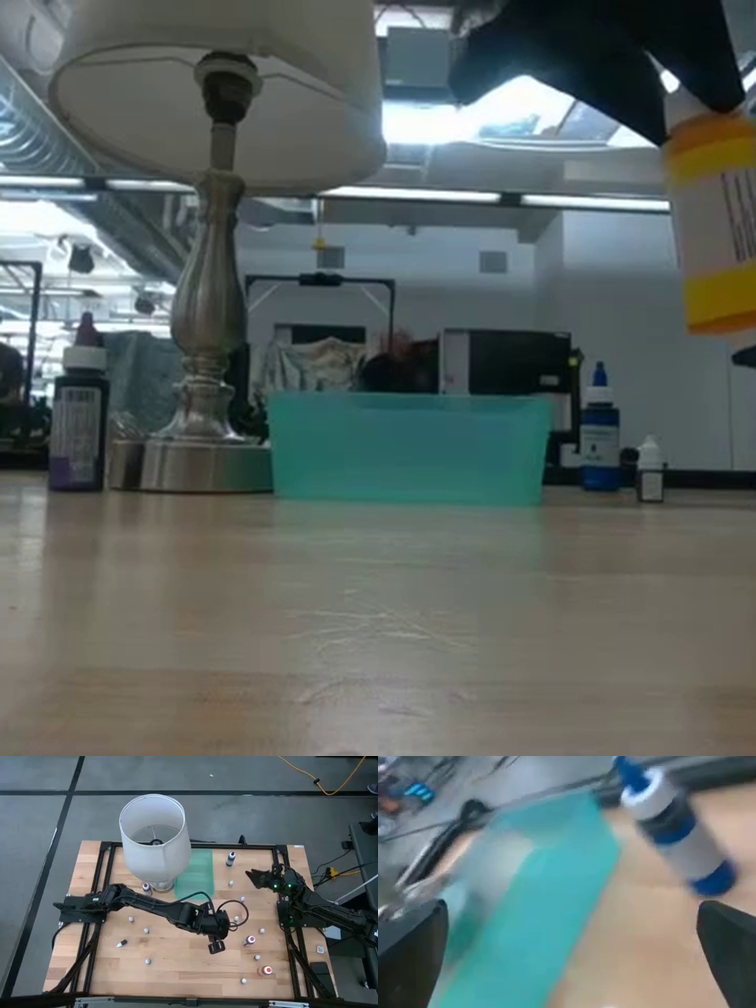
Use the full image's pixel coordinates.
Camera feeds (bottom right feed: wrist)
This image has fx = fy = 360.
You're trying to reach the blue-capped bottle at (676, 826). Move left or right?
right
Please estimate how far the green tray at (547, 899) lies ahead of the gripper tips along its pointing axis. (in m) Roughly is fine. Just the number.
0.17
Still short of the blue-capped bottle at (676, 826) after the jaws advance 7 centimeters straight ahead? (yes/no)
yes
